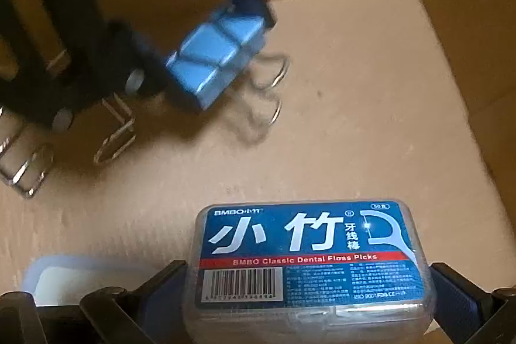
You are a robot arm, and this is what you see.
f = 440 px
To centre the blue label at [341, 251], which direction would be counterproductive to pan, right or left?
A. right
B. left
B

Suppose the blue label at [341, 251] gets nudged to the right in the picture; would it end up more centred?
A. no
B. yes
A

